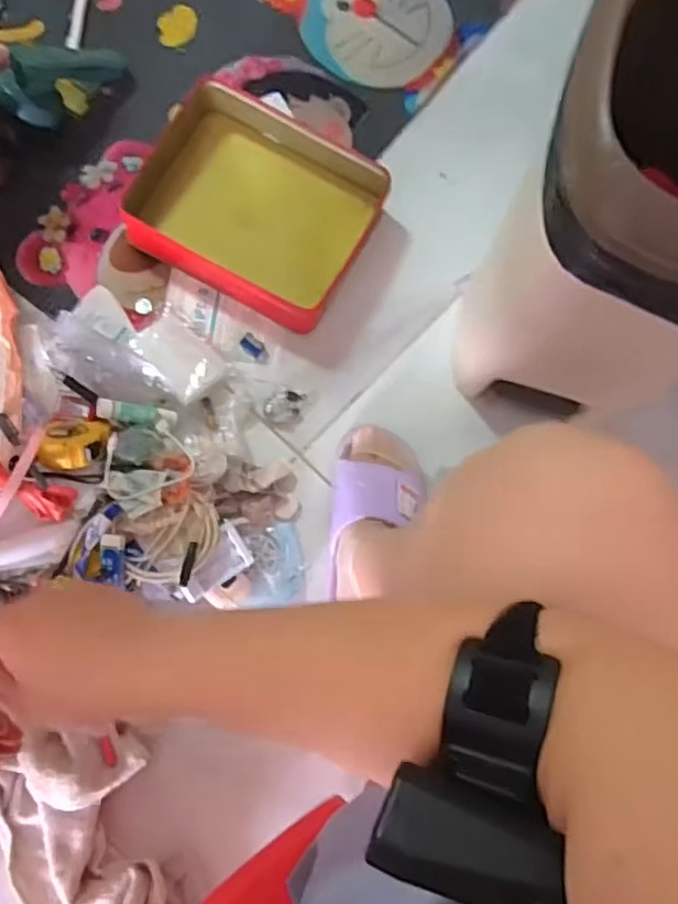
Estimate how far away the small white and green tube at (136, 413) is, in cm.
70.8
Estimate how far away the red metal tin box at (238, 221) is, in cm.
76.4
